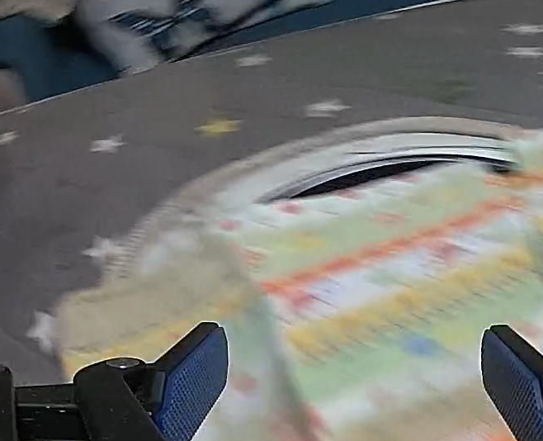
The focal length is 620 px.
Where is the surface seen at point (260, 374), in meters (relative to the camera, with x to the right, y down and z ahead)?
(-0.005, 0.063, 0.249)

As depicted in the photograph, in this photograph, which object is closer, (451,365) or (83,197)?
(451,365)

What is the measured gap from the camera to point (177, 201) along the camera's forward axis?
35.5 centimetres

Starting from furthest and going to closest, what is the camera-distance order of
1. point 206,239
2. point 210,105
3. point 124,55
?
point 124,55 > point 210,105 > point 206,239

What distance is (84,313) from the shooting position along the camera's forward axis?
293 mm

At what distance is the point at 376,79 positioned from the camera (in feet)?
1.421

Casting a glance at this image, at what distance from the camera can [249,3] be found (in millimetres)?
1387

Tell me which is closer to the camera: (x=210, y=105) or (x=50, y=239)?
(x=50, y=239)

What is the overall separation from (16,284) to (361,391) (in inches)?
7.83

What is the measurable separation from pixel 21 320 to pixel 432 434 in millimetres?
207

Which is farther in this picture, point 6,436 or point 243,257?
point 243,257

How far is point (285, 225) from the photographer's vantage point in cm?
32.0

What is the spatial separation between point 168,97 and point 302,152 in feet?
0.476

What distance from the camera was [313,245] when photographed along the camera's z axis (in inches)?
12.05

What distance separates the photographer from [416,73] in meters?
0.433

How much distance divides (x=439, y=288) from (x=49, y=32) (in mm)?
1298

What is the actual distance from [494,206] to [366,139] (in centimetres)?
10.0

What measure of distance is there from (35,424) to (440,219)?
24.7 centimetres

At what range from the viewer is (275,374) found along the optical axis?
248 mm

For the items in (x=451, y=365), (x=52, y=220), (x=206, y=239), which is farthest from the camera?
(x=52, y=220)

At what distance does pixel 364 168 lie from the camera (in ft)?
1.150

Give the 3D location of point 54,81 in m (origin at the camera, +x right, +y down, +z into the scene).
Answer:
(-0.478, -0.292, 1.254)

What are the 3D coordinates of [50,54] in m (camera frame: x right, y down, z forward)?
(-0.509, -0.365, 1.296)
